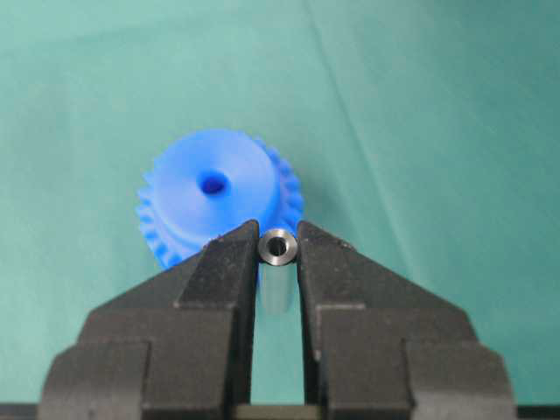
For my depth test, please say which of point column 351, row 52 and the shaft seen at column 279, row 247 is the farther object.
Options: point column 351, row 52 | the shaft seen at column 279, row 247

point column 351, row 52

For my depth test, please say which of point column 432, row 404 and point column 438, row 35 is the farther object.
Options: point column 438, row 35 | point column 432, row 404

point column 438, row 35

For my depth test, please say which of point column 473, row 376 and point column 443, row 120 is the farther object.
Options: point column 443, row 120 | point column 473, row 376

point column 443, row 120

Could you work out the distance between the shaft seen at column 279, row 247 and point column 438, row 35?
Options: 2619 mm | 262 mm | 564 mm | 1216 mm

262 mm

